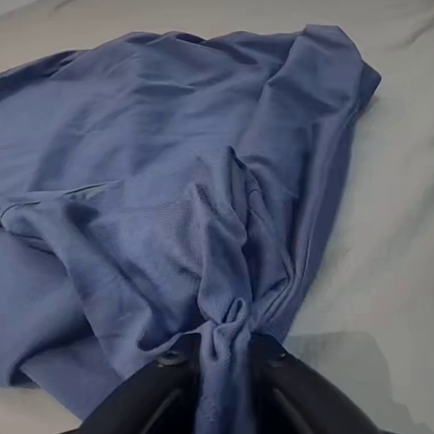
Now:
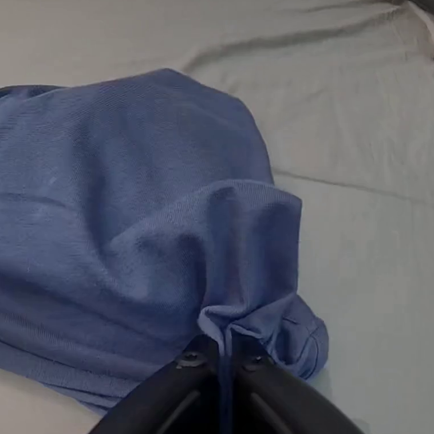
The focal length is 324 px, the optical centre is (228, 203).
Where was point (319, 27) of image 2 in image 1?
out of view
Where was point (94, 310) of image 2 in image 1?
moved
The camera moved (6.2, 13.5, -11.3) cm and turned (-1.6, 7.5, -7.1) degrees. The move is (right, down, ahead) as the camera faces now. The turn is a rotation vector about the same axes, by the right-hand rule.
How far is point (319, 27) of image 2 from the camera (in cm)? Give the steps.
In image 1: out of view, so can't triangulate
Depth by eye ≈ 38.8 cm
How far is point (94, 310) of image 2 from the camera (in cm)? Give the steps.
In image 1: it moved, so can't triangulate
Depth by eye ≈ 11.1 cm
